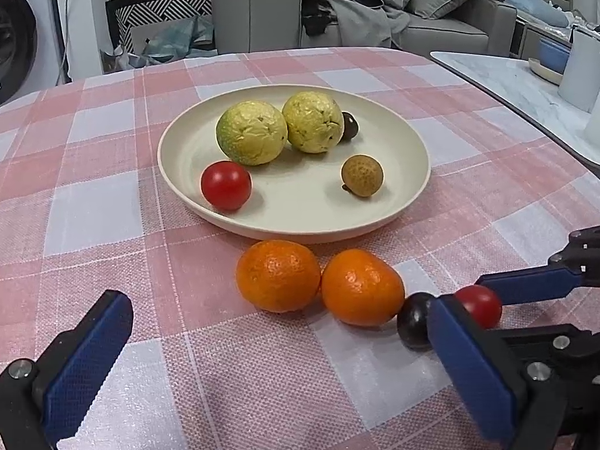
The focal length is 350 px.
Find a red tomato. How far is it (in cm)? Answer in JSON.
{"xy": [226, 187], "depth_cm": 20.8}
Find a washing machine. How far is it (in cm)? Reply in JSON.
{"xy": [2, 39], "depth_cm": 97.3}
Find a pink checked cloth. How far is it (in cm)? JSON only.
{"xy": [235, 426], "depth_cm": 12.3}
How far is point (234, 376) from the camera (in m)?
0.143
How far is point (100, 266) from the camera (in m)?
0.186
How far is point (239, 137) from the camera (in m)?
0.232
